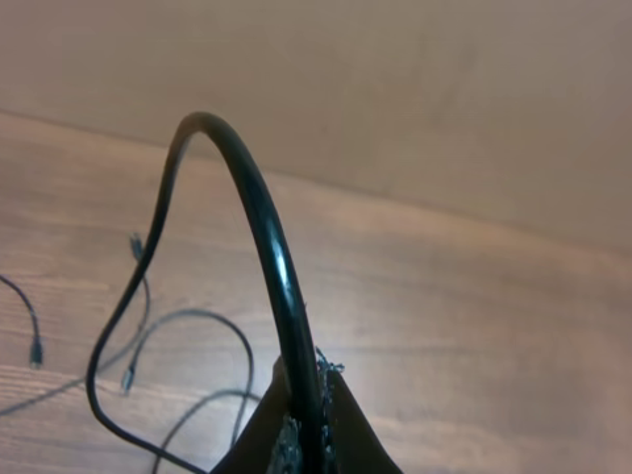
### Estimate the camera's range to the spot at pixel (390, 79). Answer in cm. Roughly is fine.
58

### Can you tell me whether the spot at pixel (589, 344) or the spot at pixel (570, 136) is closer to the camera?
spot at pixel (570, 136)

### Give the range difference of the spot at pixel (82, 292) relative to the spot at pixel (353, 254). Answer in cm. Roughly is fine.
-13

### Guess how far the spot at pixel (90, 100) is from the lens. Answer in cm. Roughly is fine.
65

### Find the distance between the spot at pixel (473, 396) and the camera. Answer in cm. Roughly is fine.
63

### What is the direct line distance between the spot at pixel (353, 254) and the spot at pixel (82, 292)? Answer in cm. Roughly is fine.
40

